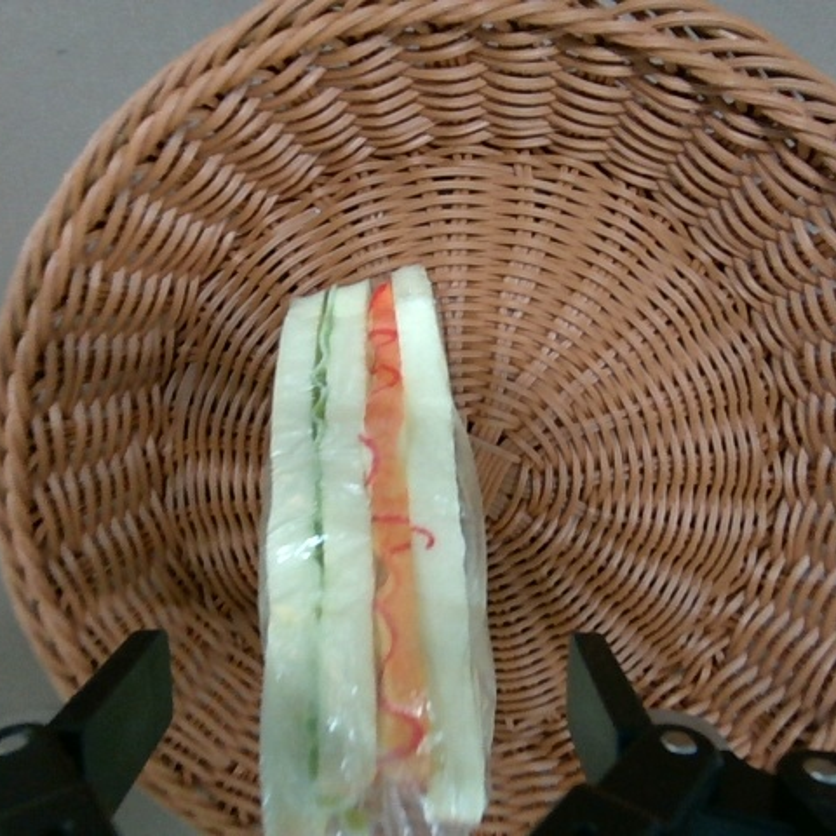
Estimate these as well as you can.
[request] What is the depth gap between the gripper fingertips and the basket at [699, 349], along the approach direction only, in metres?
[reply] 0.072 metres
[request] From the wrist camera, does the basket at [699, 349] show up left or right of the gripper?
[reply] Right
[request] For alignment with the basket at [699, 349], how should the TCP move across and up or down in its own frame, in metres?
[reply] Right: 0.104 metres; up: 0.067 metres
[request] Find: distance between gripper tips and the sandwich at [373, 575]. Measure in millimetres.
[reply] 21 millimetres
